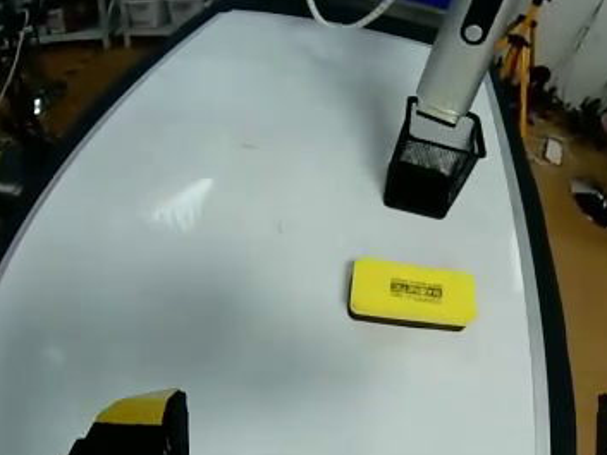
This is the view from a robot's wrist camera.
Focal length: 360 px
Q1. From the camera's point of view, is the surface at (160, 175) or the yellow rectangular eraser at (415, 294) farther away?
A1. The surface at (160, 175).

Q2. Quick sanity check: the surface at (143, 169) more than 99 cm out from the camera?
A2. No.

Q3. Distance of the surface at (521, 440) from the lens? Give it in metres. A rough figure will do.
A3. ~0.23 m.

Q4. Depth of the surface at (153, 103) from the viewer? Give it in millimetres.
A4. ~476 mm.

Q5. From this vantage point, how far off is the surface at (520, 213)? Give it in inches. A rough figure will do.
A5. ~15 in.

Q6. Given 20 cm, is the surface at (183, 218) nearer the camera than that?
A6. No.

